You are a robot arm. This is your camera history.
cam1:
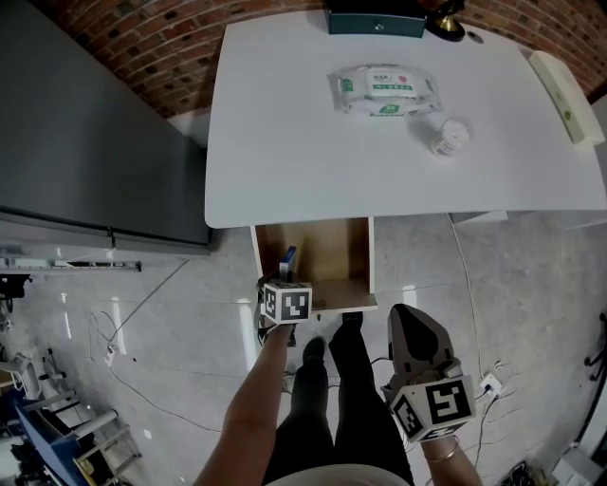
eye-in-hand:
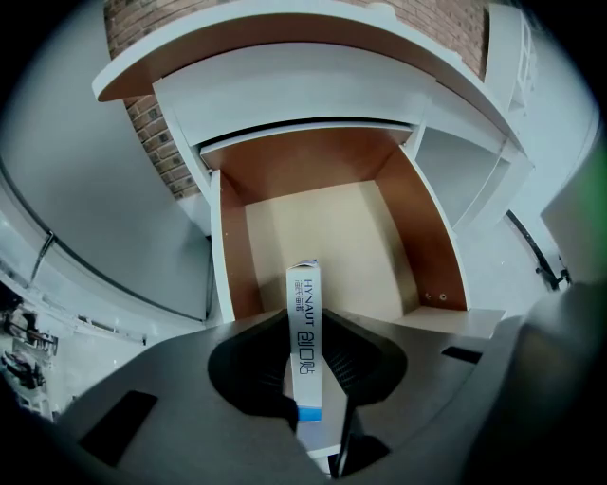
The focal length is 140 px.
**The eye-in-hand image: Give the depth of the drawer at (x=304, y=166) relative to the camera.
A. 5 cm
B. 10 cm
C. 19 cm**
C.

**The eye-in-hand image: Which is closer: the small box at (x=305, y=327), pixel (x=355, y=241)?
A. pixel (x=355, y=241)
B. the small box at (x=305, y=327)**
B.

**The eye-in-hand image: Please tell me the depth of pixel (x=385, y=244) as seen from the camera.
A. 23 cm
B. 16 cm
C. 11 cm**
A.

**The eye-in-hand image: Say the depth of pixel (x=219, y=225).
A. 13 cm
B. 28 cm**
A.

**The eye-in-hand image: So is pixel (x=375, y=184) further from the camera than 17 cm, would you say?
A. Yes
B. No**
A.

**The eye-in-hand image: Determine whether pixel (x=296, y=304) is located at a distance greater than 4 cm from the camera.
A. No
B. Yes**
B.

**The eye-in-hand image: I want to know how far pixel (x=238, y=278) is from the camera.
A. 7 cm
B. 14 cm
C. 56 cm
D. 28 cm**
B.

